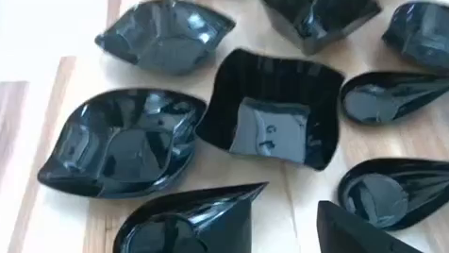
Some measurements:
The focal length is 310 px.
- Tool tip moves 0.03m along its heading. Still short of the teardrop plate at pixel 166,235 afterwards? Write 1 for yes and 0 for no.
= 1
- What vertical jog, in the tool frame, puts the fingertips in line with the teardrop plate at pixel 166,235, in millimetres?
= down 54
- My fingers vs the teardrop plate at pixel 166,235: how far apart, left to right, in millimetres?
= left 66
